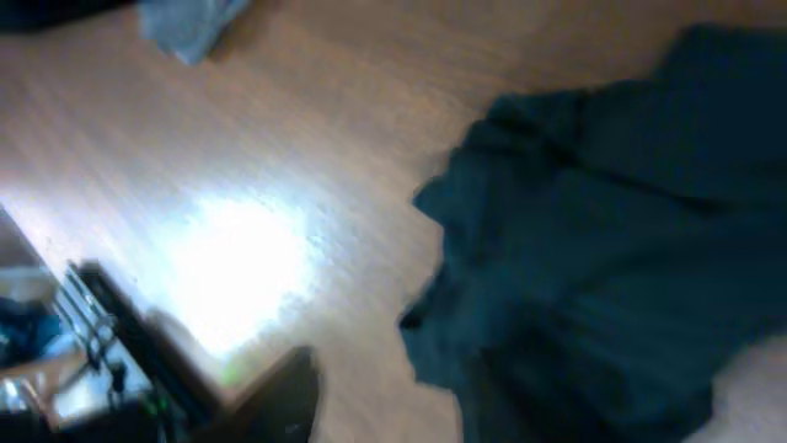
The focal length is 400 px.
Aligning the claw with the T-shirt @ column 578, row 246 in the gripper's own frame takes 0.091 meters right and 0.021 meters down.
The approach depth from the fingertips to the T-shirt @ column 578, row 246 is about 0.099 meters.
